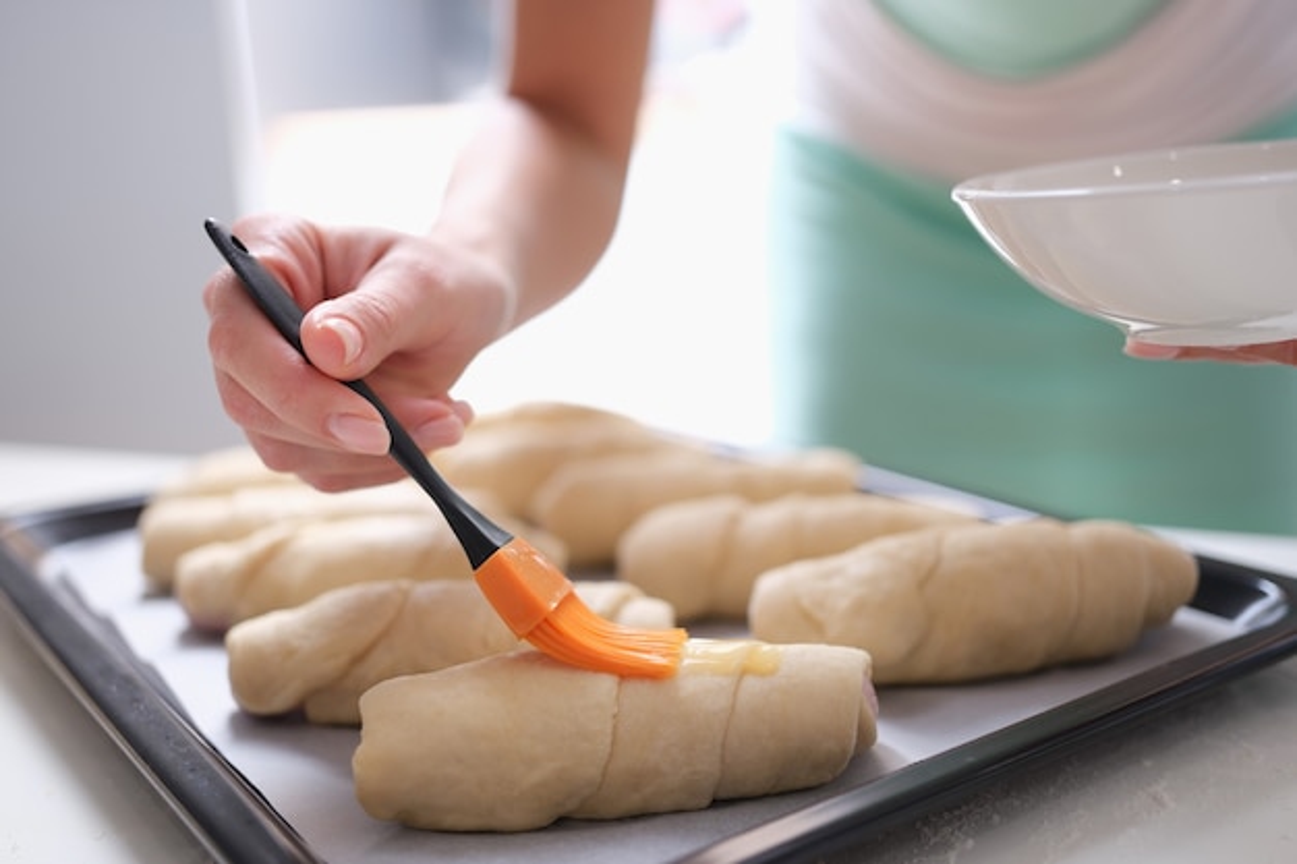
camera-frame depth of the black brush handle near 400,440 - 49 centimeters
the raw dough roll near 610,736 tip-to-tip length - 13 centimeters
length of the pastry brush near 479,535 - 16 centimeters
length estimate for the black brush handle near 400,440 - 11 centimeters
